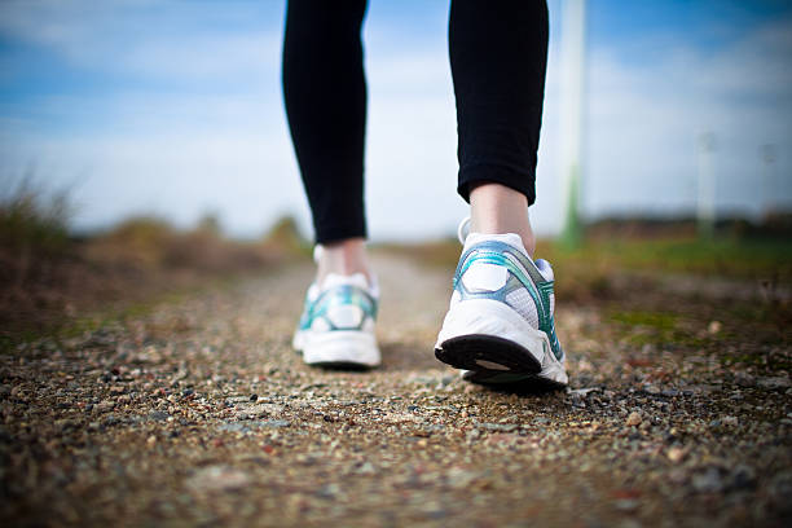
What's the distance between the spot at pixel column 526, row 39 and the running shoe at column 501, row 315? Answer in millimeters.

261 millimeters.

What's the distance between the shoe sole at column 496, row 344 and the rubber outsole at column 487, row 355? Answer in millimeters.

19 millimeters.

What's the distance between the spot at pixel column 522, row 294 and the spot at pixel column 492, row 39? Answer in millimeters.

241 millimeters.

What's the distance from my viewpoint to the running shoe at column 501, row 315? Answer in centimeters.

57.9 centimeters.

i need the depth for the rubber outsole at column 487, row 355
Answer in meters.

0.586 meters.

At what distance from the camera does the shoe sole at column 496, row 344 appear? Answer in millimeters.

571 millimeters.

